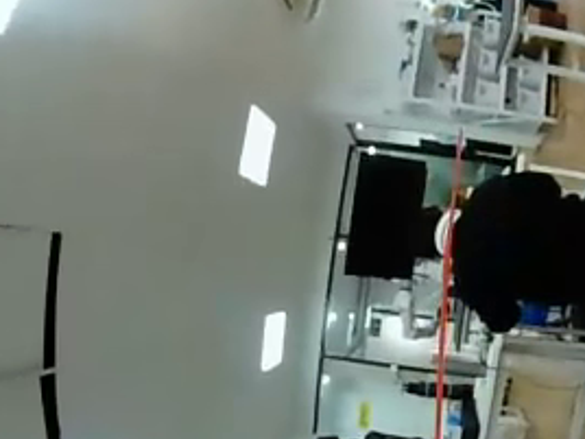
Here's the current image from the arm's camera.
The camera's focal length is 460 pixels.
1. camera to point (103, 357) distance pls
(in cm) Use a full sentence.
Point (103, 357) is at a depth of 225.0 centimeters.
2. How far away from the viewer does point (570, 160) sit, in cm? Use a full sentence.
From the viewpoint of this photo, point (570, 160) is 322.4 centimeters away.
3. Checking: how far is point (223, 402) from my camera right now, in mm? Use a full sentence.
The depth of point (223, 402) is 3723 millimeters.
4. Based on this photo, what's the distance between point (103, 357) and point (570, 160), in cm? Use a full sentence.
distance from point (103, 357) to point (570, 160) is roughly 361.2 centimeters
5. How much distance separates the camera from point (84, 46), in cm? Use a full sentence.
The camera is separated from point (84, 46) by 183.4 centimeters.
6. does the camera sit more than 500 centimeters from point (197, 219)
no
